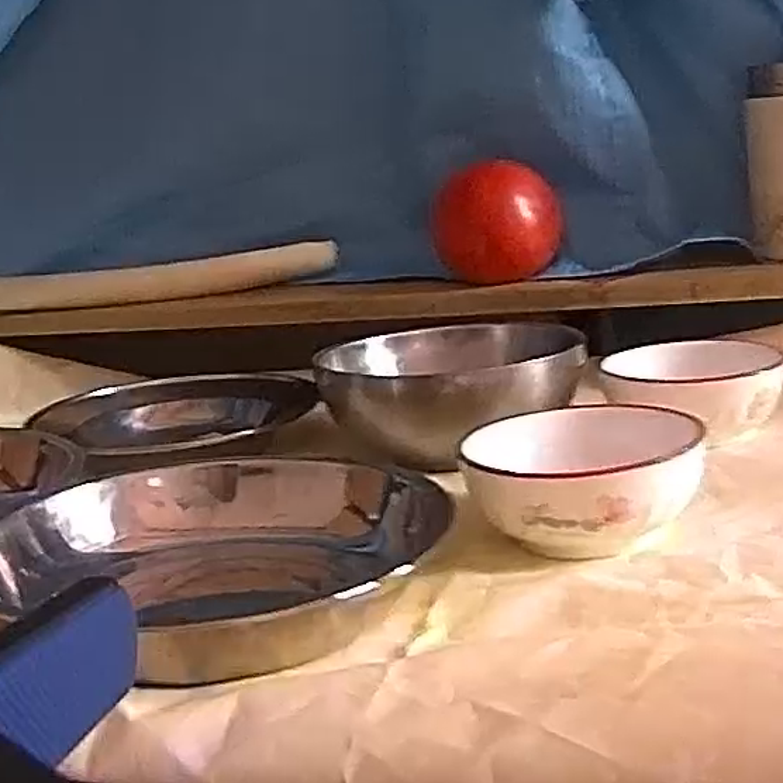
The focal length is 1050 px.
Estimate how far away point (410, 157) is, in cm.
63.4
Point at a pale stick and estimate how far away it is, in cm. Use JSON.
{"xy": [155, 275], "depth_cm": 62.3}
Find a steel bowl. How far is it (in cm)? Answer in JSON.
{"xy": [448, 385], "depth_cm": 43.9}
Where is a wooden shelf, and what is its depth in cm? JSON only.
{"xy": [597, 282], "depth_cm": 55.9}
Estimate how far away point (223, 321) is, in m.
0.598
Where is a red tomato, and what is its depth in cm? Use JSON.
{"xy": [497, 221], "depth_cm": 56.3}
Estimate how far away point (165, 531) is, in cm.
35.7
